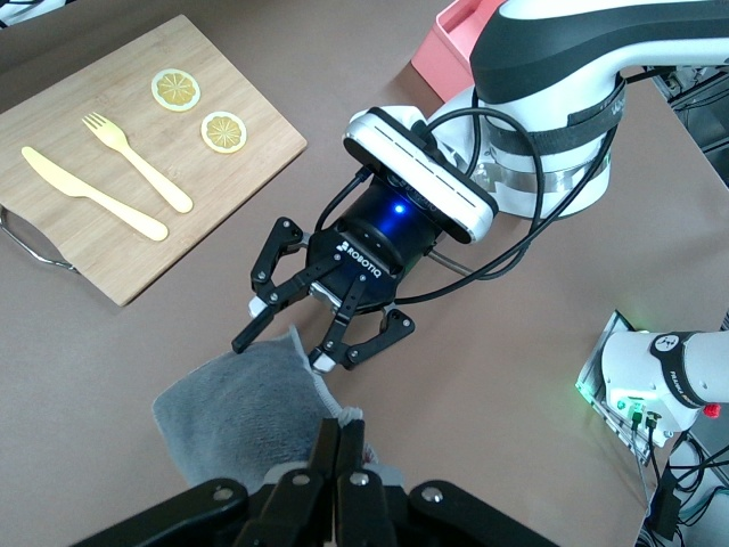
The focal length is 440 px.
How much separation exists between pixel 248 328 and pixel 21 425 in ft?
1.108

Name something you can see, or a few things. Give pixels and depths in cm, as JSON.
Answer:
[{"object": "cloth", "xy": [246, 405], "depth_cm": 22.6}]

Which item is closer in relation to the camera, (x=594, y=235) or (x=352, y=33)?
(x=352, y=33)

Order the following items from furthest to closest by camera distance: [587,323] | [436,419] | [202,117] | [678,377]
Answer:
[587,323] > [678,377] > [436,419] > [202,117]

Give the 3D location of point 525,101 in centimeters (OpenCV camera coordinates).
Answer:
(10.9, -12.2, 30.3)

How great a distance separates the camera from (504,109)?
1.046 ft

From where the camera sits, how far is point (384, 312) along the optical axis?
14.70 inches

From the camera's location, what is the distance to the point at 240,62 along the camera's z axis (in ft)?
2.139

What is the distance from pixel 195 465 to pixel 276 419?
58 millimetres

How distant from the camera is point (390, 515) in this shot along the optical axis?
0.098 m

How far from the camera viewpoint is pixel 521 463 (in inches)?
28.05

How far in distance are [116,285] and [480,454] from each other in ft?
1.854

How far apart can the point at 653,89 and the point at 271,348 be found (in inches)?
50.06

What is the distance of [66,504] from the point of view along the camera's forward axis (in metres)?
0.462

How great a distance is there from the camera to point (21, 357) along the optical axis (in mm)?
472

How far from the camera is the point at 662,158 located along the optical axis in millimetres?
1068

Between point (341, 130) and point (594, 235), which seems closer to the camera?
point (341, 130)

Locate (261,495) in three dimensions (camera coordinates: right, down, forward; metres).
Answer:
(-0.028, 0.058, 0.117)
